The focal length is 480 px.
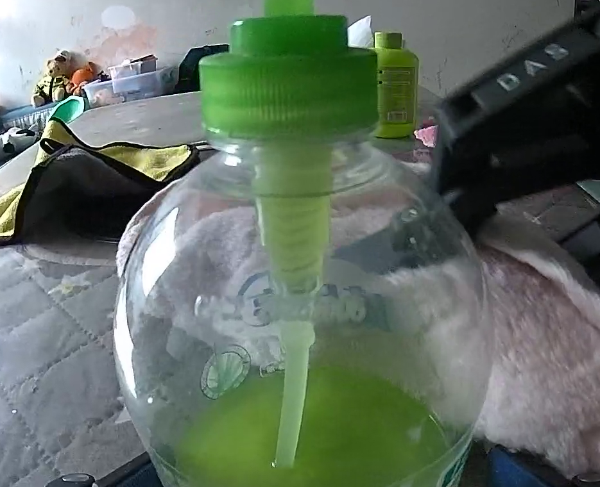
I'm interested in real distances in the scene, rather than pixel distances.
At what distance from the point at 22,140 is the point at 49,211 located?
7.368 ft

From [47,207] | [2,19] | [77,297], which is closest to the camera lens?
[77,297]

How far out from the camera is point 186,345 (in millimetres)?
80

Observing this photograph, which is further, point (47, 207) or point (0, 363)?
point (47, 207)

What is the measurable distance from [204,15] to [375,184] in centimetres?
256.9

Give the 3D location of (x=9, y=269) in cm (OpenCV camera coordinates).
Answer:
(-20.6, 0.9, 29.4)

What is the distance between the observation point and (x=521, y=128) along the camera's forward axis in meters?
0.115

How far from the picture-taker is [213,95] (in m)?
0.081

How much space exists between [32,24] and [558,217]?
2.872m

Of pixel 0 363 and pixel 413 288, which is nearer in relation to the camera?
pixel 413 288

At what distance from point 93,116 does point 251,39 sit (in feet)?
2.949

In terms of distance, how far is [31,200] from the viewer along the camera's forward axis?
328 mm

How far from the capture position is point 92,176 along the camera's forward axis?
36.3 cm

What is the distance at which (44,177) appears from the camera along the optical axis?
1.088 ft

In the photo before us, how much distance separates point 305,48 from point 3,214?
0.409 metres

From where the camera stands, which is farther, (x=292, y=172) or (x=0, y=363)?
(x=0, y=363)

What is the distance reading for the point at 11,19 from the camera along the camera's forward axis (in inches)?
86.19

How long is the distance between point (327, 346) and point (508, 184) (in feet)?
0.270

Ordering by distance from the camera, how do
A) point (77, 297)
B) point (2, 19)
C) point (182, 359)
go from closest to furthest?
point (182, 359)
point (77, 297)
point (2, 19)

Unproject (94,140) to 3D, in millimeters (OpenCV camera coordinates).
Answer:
(-296, -160, 640)

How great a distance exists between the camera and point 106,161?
1.225 ft

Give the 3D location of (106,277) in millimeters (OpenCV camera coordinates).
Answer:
(-116, 16, 270)

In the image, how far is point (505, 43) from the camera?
2328 mm
